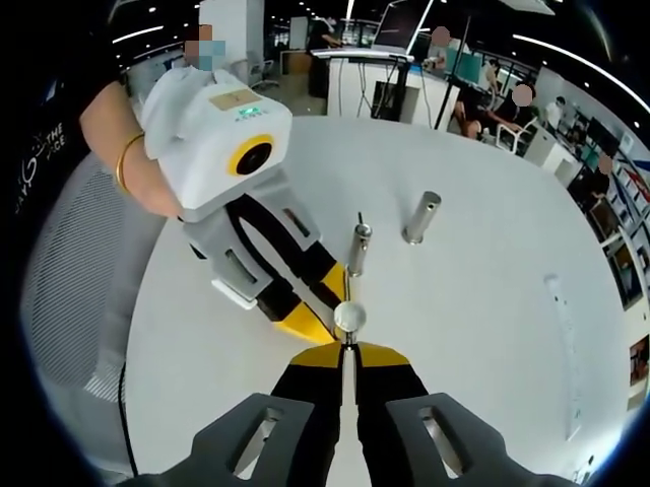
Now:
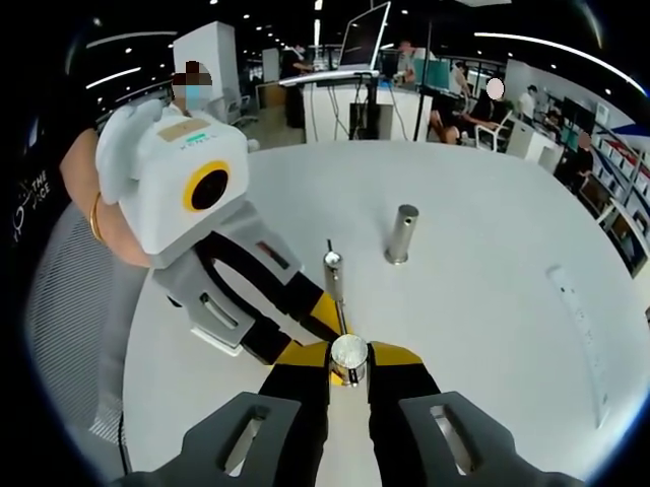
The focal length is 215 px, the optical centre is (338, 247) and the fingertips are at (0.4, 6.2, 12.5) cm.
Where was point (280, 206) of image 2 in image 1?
[307, 175]
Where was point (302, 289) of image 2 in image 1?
[317, 257]
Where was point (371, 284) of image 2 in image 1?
[387, 259]
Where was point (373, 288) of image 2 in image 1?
[388, 263]
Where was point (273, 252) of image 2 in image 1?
[297, 219]
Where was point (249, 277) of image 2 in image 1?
[271, 240]
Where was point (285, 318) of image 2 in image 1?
[298, 281]
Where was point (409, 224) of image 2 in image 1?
[431, 210]
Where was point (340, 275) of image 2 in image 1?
[367, 246]
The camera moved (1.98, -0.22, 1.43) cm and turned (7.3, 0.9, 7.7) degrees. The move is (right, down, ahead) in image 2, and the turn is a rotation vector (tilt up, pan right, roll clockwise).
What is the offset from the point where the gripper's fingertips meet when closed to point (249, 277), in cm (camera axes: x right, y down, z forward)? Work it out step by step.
Same point in image 1: (271, 240)
Lens distortion: too large to triangulate
Estimated depth ≈ 13.6 cm
Right of the camera ≈ -6.1 cm
Down from the camera ≈ 2.1 cm
Offset = (right, down, depth) - fingertips = (-6.1, 2.1, 13.6) - (0.4, 6.2, 12.5) = (-6.5, -4.1, 1.1) cm
If I closed now, would that point be between the fingertips? no
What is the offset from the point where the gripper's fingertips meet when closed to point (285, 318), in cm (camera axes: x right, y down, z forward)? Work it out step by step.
Same point in image 1: (298, 281)
Lens distortion: too large to triangulate
Estimated depth ≈ 18.4 cm
Right of the camera ≈ -4.8 cm
Down from the camera ≈ 6.4 cm
Offset = (right, down, depth) - fingertips = (-4.8, 6.4, 18.4) - (0.4, 6.2, 12.5) = (-5.2, 0.2, 5.9) cm
If I closed now, would that point be between the fingertips? no
